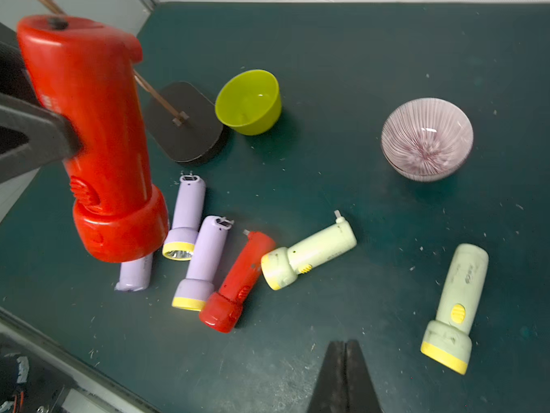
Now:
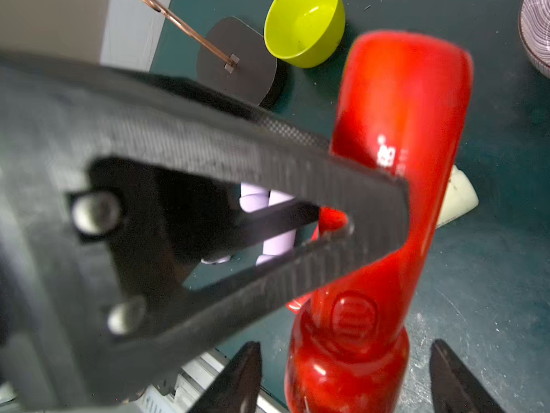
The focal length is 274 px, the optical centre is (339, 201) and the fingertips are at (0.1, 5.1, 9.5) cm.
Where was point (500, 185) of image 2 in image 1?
[371, 234]
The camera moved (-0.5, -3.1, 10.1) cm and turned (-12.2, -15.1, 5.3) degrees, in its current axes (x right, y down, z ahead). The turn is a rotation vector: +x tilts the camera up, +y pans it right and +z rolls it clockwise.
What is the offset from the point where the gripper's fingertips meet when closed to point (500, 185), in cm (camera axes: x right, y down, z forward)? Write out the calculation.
Same point in image 1: (371, 234)
Lens distortion: small
With the camera's turn undone = (371, 234) rotated by (12.2, 15.1, -5.3) degrees = (449, 169)
Shift in x = 449 − 500 = -51 px
Pixels from centre = 449 − 339 = 110 px
Depth = (focal length × move right − pixels from centre × move ahead) ÷ shift = (274 × (-0.5) − 110 × 10.1) ÷ (-51) = (-137 − 1111) ÷ (-51) = -1248 ÷ (-51) = 24.5 cm
Right of the camera ≈ 14.3 cm
Down from the camera ≈ -1.3 cm
Offset = (right, down, depth) − fingertips = (14.3, -1.3, 24.5) − (0.1, 5.1, 9.5) = (14.2, -6.4, 15.0) cm
Would the fingertips close on that exact spot? no
